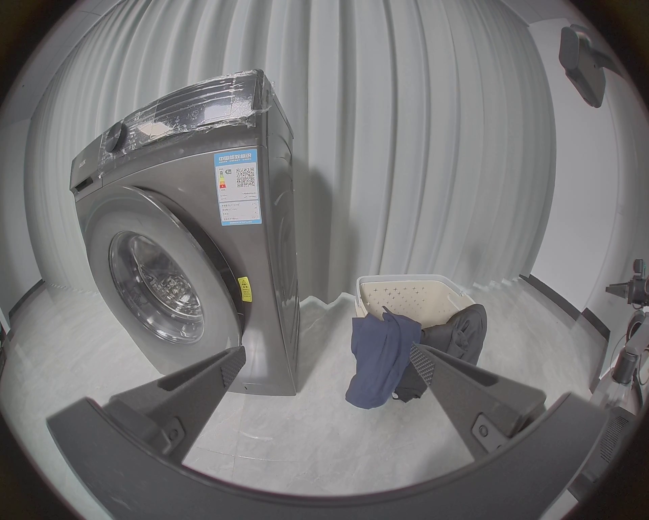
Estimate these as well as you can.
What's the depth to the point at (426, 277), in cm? 62.5 centimeters
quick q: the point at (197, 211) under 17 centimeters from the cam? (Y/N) N
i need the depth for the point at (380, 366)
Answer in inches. 15.1 inches
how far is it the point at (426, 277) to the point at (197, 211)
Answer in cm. 72.9 centimeters
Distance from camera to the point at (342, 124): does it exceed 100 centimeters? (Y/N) N
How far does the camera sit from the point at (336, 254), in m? 0.862 meters
